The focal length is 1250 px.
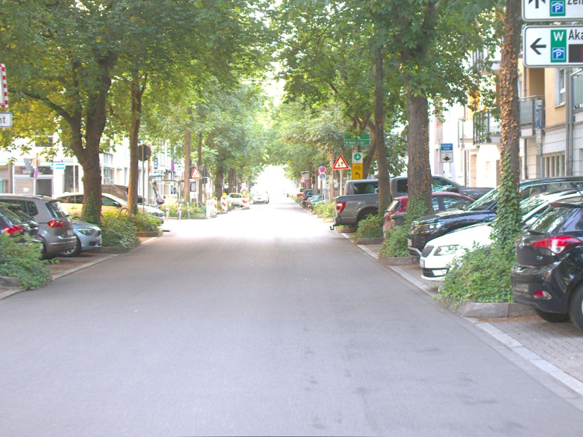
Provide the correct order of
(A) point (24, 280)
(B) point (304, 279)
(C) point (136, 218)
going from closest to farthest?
(A) point (24, 280)
(B) point (304, 279)
(C) point (136, 218)

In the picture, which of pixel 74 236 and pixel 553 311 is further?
pixel 74 236

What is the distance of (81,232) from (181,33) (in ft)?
17.4

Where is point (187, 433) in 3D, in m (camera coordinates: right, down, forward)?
(-0.67, 1.37, 7.99)

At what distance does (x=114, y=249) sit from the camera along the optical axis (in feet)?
110

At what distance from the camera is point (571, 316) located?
516 inches

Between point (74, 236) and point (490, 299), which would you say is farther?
point (74, 236)

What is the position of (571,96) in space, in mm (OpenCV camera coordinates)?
(9066, -3928, 40640)

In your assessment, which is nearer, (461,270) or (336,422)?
(336,422)

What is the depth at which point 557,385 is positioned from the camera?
1036 centimetres

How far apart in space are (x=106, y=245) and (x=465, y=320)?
17303mm

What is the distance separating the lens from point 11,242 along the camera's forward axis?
21923 mm

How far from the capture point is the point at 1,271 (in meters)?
20.5

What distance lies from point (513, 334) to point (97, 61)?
1699cm

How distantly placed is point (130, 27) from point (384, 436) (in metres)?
25.1

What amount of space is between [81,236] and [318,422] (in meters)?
21.6

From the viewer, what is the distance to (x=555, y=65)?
15.2 metres

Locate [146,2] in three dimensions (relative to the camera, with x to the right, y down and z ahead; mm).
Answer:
(-3521, -5219, 30227)

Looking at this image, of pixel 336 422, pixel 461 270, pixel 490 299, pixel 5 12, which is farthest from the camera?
pixel 5 12

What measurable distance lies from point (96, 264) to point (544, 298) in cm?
1625

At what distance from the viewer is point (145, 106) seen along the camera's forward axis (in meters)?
45.3

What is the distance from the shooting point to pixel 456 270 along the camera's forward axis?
17.5m

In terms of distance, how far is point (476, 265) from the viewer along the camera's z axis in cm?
1738
